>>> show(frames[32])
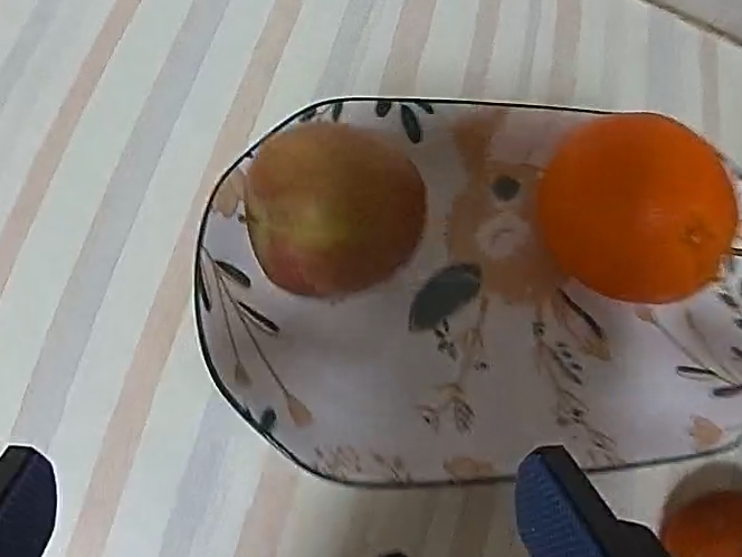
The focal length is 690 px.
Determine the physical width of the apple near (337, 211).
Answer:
6.5 centimeters
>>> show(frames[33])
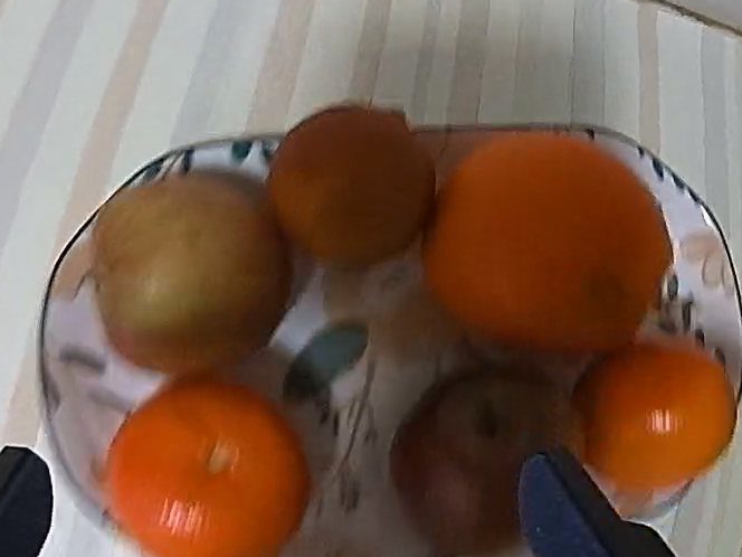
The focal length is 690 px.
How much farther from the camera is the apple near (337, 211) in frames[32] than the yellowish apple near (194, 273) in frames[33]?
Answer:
3.1 centimeters
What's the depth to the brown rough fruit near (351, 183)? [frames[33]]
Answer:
20.7 centimeters
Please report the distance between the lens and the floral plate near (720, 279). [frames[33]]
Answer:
24.8 centimeters
